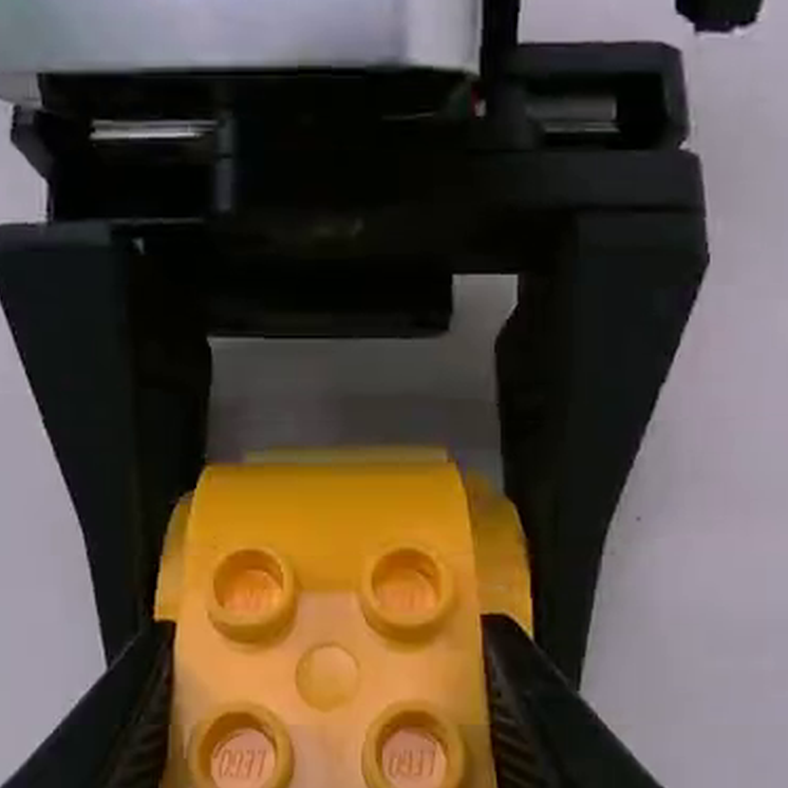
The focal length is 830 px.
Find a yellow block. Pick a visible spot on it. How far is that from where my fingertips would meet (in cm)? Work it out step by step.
Where the fingertips would meet: at (340, 666), depth ≈ 9.5 cm
Yellow block: at (324, 601), depth ≈ 8.9 cm
Ahead = object depth - fingertip depth = 8.9 - 9.5 = -0.6 cm
Right of the fingertips ≈ -0.2 cm
Down from the fingertips ≈ -0.9 cm
Distance = √(ahead² + right² + down²) = √((-0.6)² + (-0.2)² + (-0.9)²) = 1.1 cm
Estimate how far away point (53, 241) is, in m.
0.109
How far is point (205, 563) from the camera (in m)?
0.092
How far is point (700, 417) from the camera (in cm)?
17.5
